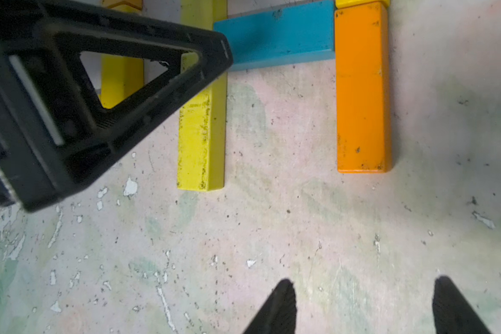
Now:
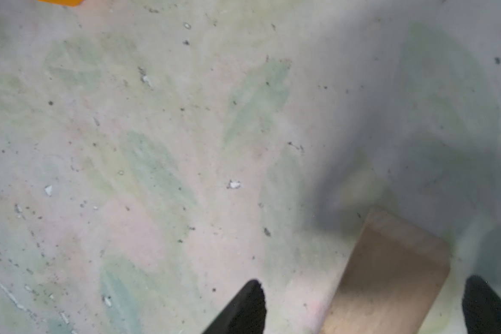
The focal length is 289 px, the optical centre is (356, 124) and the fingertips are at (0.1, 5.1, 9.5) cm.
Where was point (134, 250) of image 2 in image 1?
out of view
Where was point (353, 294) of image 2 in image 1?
out of view
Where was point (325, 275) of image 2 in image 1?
out of view
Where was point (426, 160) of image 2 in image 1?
out of view
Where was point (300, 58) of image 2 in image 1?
out of view
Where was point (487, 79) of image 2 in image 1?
out of view
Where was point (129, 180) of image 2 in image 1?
[325, 299]
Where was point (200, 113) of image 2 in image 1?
[410, 291]
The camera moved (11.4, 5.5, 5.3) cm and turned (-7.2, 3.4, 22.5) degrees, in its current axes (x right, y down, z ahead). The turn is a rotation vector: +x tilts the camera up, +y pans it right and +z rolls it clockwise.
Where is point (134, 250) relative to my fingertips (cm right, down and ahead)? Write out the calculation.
Same point in image 1: out of view, so can't triangulate
Depth ≈ 14.5 cm
Right of the camera ≈ -11.2 cm
Down from the camera ≈ 5.9 cm
Offset = (right, down, depth) - fingertips = (-11.2, 5.9, 14.5) - (0.1, 5.1, 9.5) = (-11.3, 0.8, 5.0) cm
Between the fingers? no
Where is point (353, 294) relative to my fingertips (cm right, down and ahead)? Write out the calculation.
Same point in image 1: out of view, so can't triangulate
Depth ≈ 10.1 cm
Right of the camera ≈ -0.1 cm
Down from the camera ≈ 5.5 cm
Offset = (right, down, depth) - fingertips = (-0.1, 5.5, 10.1) - (0.1, 5.1, 9.5) = (-0.2, 0.4, 0.6) cm
Between the fingers? yes
